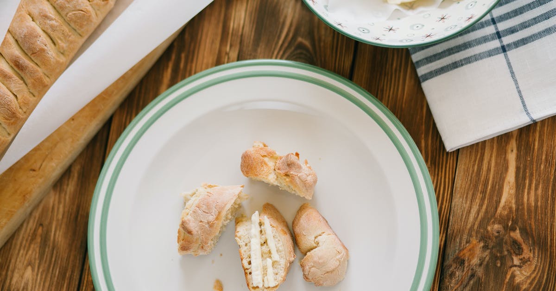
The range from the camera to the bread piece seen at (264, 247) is 14.5in.
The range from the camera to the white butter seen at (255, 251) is 14.3in.
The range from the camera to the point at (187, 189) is 15.4in.
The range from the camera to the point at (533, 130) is 15.3in.
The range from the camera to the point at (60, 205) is 15.9in.
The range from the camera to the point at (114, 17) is 15.7in.
